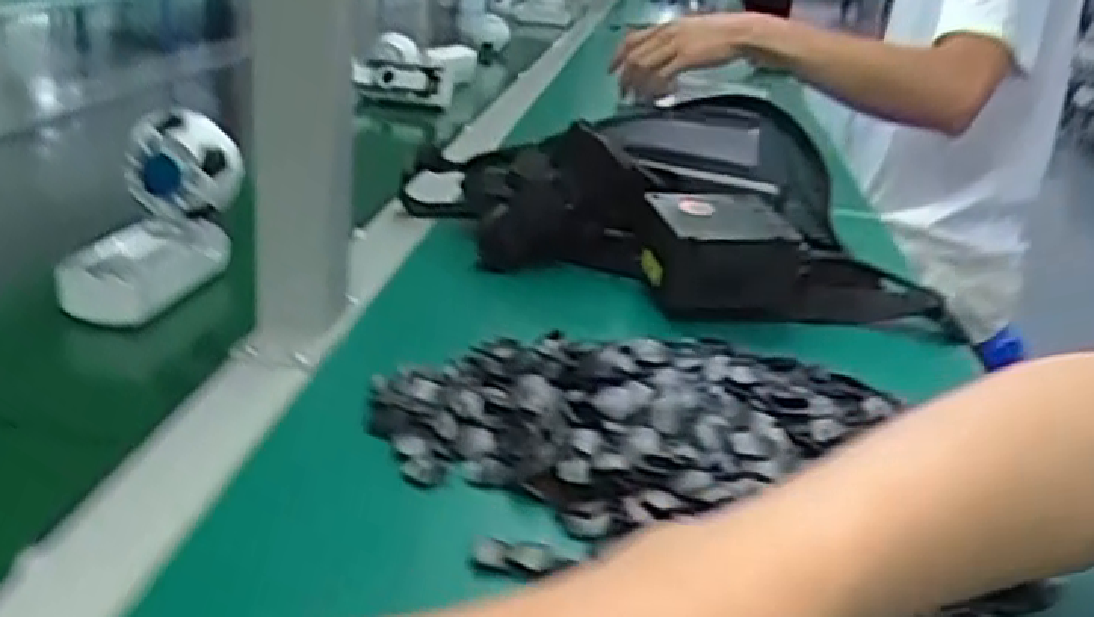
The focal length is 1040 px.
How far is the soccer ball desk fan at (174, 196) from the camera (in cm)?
58.0
